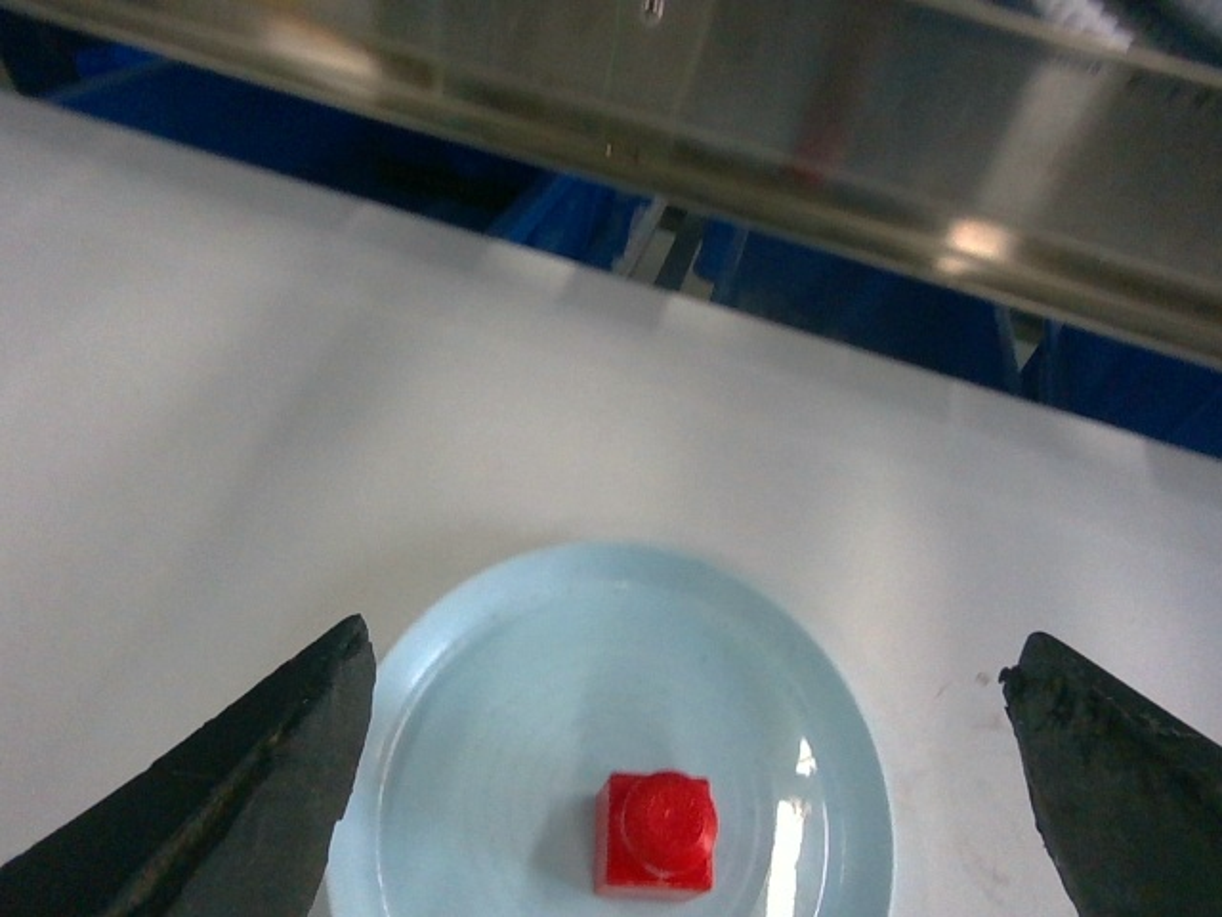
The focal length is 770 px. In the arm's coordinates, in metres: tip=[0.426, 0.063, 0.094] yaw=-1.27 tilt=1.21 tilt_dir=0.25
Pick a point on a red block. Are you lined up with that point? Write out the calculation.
Red block: pixel (657, 830)
Going straight down, the gripper lands at: (576, 899)
Offset right in the image ≈ 0.016 m
Offset up in the image ≈ 0.008 m
Image right, in the arm's axes = (cos(yaw), sin(yaw)) = (cos(-1.27), sin(-1.27)) = (0.296, -0.955)
Image up, in the arm's axes = (-sin(yaw), cos(yaw)) = (0.955, 0.296)
Move = offset right × image right + offset up × image up = 0.016 × (0.296, -0.955) + 0.008 × (0.955, 0.296) = (0.012, -0.013) m
New position = tip + move = (0.426, 0.063) + (0.012, -0.013) = (0.438, 0.050) m
Length of the move = √(0.012² + (-0.013)²) = 0.018 m
Lined up (within 0.02 m)? 0.018 < 0.02, so yes
